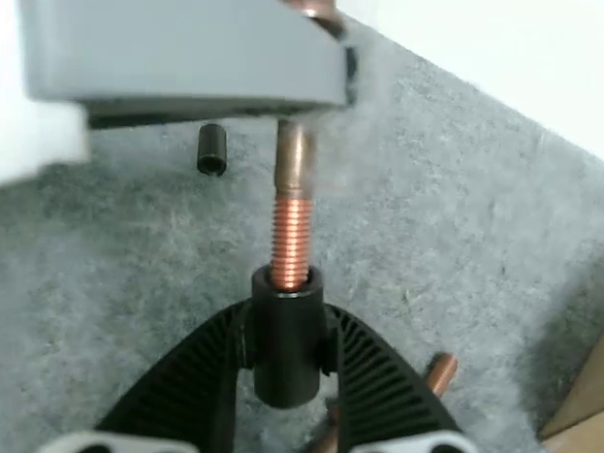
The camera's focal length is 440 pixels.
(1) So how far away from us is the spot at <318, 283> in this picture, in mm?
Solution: 114
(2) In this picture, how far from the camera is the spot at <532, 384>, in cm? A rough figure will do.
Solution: 22
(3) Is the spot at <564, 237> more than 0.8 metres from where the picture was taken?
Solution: nope
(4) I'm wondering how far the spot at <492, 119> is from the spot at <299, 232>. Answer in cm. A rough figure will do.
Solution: 36
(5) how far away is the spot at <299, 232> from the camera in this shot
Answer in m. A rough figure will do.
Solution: 0.11
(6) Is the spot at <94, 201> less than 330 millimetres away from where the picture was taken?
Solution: yep
